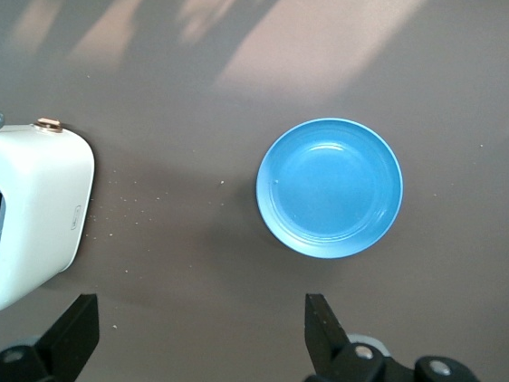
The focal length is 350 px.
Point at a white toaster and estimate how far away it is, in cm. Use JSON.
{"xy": [11, 185], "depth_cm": 38.7}
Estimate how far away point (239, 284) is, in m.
0.546
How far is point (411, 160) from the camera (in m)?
0.495
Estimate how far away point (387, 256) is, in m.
0.515
